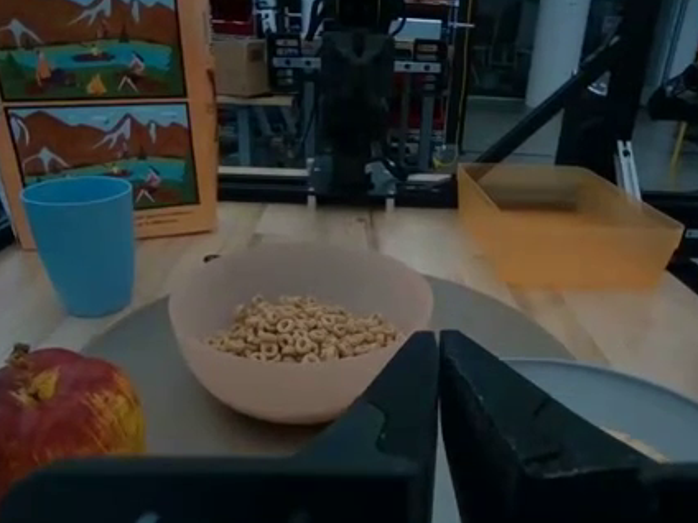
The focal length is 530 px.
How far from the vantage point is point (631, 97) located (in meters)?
0.679

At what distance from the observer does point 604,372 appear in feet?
1.197

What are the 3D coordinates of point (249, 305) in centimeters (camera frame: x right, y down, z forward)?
(-7.7, 3.4, 42.8)

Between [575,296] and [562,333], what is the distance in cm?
8.1

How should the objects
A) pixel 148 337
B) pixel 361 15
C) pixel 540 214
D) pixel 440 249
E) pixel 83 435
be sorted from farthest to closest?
pixel 540 214, pixel 440 249, pixel 361 15, pixel 148 337, pixel 83 435

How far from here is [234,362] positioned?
28.9cm

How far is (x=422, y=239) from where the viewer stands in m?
0.650

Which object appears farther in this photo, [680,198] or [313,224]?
[680,198]

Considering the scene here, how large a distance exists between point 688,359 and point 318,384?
321 mm

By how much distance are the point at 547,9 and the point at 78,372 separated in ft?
19.966

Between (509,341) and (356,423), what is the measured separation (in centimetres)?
39.3

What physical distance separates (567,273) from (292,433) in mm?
330

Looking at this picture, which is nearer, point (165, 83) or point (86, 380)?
point (86, 380)

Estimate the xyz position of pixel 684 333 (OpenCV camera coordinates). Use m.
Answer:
(0.301, 0.064, 0.450)

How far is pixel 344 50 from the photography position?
1.713 ft

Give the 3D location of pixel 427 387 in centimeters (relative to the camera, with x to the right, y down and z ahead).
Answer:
(1.2, 1.8, 7.7)

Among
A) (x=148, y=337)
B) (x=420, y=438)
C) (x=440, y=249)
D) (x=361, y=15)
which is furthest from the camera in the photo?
(x=440, y=249)

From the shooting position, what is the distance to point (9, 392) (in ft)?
0.795

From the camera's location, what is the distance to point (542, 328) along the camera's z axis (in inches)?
17.89

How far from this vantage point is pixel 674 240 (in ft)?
1.661

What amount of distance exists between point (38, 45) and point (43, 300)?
243 millimetres

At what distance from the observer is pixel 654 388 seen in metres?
0.347

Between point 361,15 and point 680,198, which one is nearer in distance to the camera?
point 361,15
